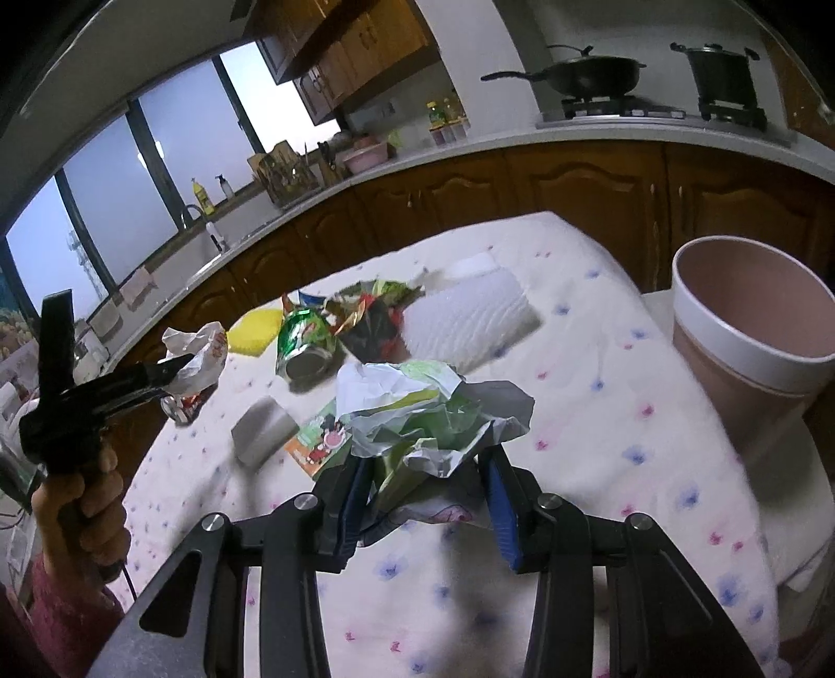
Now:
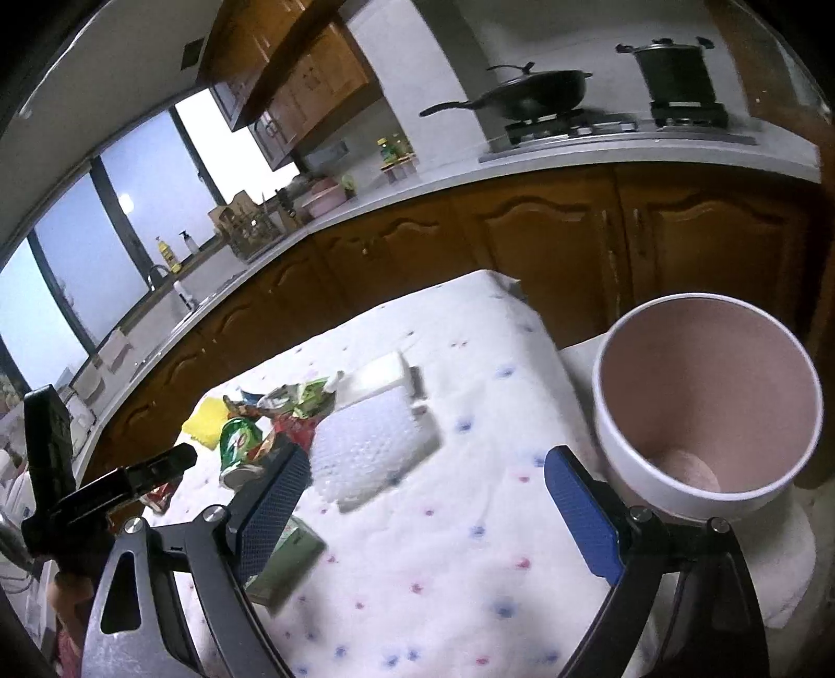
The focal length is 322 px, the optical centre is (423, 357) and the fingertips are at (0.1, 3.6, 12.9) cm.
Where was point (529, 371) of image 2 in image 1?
[614, 275]
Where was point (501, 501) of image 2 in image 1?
[612, 363]
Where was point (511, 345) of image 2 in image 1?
[593, 258]
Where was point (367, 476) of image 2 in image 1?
[468, 350]
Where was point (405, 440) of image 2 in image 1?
[507, 317]
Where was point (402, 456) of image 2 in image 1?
[503, 332]
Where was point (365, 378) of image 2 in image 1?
[456, 270]
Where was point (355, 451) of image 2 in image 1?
[456, 326]
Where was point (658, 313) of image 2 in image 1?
[714, 249]
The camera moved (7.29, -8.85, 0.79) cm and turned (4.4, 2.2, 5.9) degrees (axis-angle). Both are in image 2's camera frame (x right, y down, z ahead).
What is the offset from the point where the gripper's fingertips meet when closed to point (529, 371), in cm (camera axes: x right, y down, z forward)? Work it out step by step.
Same point in image 1: (614, 275)
Lens distortion: too large to triangulate
Depth by eye ~ 27.0 cm
Right of the camera ~ 9.3 cm
Down from the camera ~ 1.3 cm
From the fingertips = (right, down, depth) - fingertips = (9.3, 1.3, 27.0) - (0.1, 3.6, 12.9) = (9.2, -2.3, 14.1) cm
Would the fingertips close on that exact spot? no
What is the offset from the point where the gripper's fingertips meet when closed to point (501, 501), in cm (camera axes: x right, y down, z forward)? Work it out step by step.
Same point in image 1: (612, 363)
Lens distortion: too large to triangulate
Depth by eye ~ 19.2 cm
Right of the camera ~ 5.1 cm
Down from the camera ~ 9.5 cm
From the fingertips = (right, down, depth) - fingertips = (5.1, 9.5, 19.2) - (0.1, 3.6, 12.9) = (5.0, 5.9, 6.3) cm
Would the fingertips close on that exact spot? no
